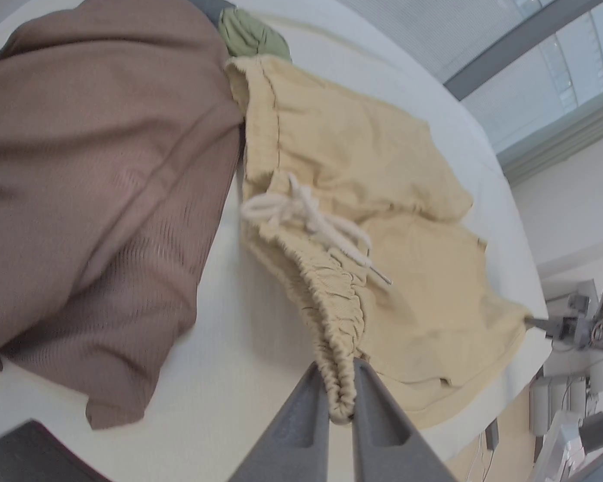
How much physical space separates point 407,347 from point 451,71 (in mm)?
1637

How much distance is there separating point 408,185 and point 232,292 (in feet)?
0.824

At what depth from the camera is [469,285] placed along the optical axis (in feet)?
0.988

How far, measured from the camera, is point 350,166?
0.818 ft

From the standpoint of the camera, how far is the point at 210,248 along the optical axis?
167 millimetres

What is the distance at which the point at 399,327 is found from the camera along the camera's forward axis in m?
0.203

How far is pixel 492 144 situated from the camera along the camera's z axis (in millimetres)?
1285

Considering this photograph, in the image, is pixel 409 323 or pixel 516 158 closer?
pixel 409 323

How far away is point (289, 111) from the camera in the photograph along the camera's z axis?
19.6cm

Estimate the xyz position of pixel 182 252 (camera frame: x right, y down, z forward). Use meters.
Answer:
(-0.081, 0.008, 0.146)

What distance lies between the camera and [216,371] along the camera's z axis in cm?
13.5

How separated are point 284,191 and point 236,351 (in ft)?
0.379

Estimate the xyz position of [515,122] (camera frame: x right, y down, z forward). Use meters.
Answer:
(1.529, -0.898, 1.064)

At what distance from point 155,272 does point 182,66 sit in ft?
0.553

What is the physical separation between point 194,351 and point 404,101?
2.017 ft

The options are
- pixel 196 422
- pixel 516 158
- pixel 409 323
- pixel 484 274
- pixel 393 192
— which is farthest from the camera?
pixel 516 158

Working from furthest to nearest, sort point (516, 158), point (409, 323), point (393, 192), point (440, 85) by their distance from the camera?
1. point (516, 158)
2. point (440, 85)
3. point (393, 192)
4. point (409, 323)

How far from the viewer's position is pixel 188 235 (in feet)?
0.502

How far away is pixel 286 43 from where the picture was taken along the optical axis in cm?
25.7

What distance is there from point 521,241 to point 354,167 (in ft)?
3.211

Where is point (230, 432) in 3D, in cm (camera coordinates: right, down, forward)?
(-5.2, 12.8, 12.1)

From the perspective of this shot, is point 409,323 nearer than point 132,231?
No

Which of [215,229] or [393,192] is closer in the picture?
[215,229]
